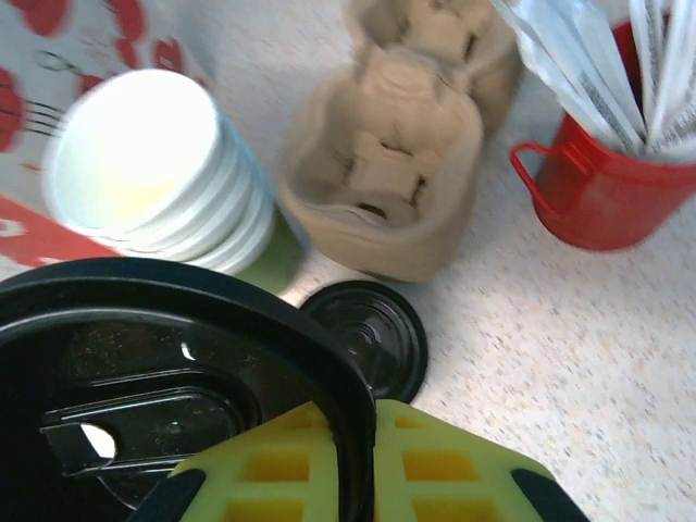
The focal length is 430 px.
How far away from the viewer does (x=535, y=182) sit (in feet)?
1.017

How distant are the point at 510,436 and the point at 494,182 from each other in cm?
18.8

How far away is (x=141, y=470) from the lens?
0.328ft

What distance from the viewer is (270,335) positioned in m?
0.067

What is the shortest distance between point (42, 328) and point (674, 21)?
294 millimetres

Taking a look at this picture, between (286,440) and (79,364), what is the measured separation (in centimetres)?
5.0

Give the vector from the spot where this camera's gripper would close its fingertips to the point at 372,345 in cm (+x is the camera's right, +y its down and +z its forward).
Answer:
(1.3, 1.6, 17.9)

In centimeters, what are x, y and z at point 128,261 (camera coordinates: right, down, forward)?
(-3.5, -0.1, 6.7)

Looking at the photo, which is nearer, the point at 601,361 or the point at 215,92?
the point at 601,361

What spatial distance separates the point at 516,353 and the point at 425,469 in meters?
0.247

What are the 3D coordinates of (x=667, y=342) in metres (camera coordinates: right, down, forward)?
(0.207, 0.050, 0.275)

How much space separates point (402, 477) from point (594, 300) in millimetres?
283

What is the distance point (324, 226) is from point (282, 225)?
0.180ft

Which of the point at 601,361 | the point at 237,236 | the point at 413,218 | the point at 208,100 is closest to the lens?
the point at 208,100

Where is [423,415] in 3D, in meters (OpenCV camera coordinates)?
(0.014, 0.029, 0.081)

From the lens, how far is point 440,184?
0.225 meters

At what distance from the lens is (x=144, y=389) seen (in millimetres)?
92

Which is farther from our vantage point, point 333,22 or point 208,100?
point 333,22

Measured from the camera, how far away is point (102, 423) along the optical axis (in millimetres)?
93

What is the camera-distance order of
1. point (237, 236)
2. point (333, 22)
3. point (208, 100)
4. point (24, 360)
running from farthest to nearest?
point (333, 22) → point (237, 236) → point (208, 100) → point (24, 360)

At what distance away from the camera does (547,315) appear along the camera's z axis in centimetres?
29.6

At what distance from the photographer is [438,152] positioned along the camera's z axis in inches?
10.09

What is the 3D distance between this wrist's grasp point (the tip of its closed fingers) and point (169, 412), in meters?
0.041

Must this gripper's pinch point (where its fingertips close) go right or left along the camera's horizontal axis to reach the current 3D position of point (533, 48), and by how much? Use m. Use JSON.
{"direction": "right", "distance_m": 0.069}

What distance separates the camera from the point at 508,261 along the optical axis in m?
0.314

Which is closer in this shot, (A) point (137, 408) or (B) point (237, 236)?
(A) point (137, 408)

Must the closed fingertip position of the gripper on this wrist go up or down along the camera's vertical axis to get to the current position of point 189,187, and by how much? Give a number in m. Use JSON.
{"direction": "up", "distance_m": 0.068}
